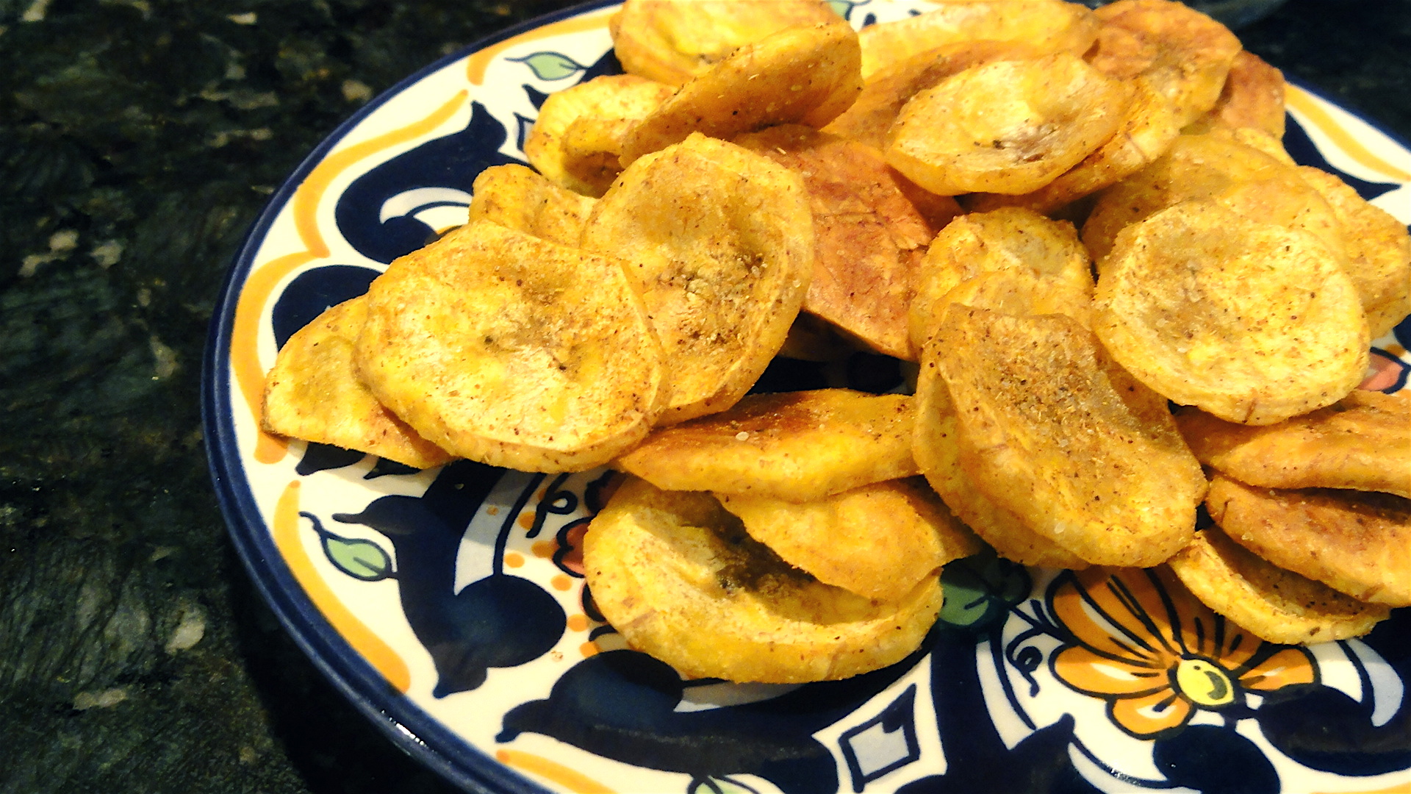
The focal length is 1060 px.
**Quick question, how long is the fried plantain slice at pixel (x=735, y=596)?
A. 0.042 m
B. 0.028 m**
A

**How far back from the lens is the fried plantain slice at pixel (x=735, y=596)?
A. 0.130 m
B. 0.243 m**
A

